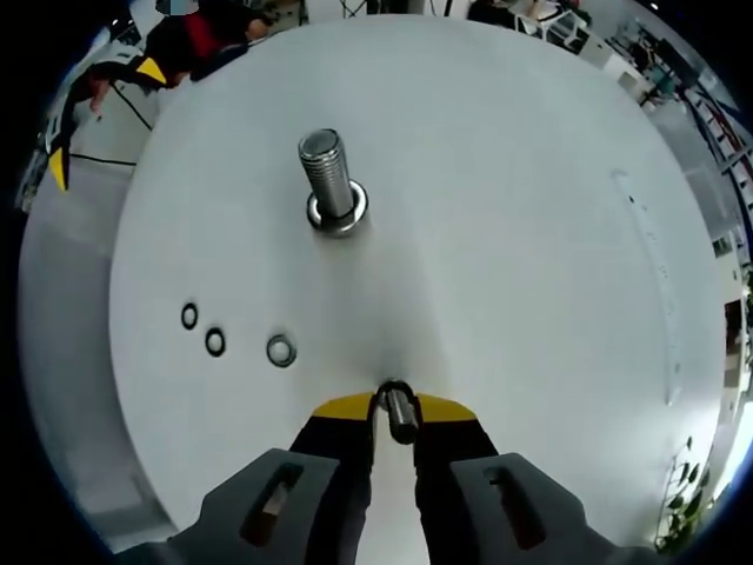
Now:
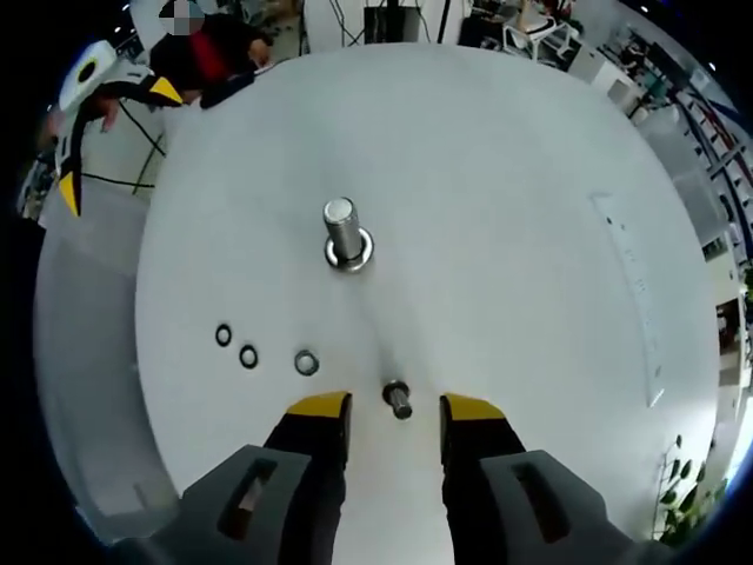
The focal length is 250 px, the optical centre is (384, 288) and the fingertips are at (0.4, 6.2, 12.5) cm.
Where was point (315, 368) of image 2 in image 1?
[291, 359]
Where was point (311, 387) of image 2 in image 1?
[287, 382]
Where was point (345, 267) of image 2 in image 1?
[331, 229]
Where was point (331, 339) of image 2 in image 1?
[308, 321]
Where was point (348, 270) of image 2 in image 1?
[335, 231]
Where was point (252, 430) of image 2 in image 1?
[222, 427]
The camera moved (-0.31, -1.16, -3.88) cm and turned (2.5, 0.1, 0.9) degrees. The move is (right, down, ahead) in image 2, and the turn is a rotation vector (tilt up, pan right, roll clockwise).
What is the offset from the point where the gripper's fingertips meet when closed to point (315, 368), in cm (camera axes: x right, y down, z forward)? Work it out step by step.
Match in image 1: (291, 359)
Lens distortion: small
Corrected for the turn = (291, 359) rotated by (-2.5, -0.1, -0.9) degrees = (290, 372)
Disparity in x = 290 - 315 = -25 px
Pixels from centre = 290 - 384 = -94 px
Depth = (focal length × move right - pixels from centre × move ahead) / disparity = (250 × (-0.31) - (-94) × (-3.88)) / (-25) = (-77.5 - 364.72) / (-25) = -442.22 / (-25) = 17.7 cm
Right of the camera ≈ -5.2 cm
Down from the camera ≈ 6.1 cm
From the fingertips = (right, down, depth) - fingertips = (-5.2, 6.1, 17.7) - (0.4, 6.2, 12.5) = (-5.6, -0.1, 5.2) cm
If I closed now, would that point be between the fingertips? no
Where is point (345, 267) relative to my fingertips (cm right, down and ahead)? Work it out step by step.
Match in image 1: (331, 229)
Lens distortion: small
Corrected for the turn = (331, 229) rotated by (-2.5, -0.1, -0.9) degrees = (330, 241)
Disparity in y = 241 - 267 = -26 px
Pixels from centre = 241 - 288 = -47 px
Depth = (focal length × move down - pixels from centre × move ahead) / disparity = (250 × (-1.16) - (-47) × (-3.88)) / (-26) = (-290 - 182.36) / (-26) = -472.36 / (-26) = 18.2 cm
Right of the camera = (x - centre x) × depth / focal length = (345 - 384) × 18.2 / 250 = -2.8 cm
Down from the camera = (y - centre y) × depth / focal length = (267 - 288) × 18.2 / 250 = -1.5 cm
From the fingertips = (right, down, depth) - fingertips = (-2.8, -1.5, 18.2) - (0.4, 6.2, 12.5) = (-3.2, -7.7, 5.7) cm
If I closed now, would that point be between the fingertips? no
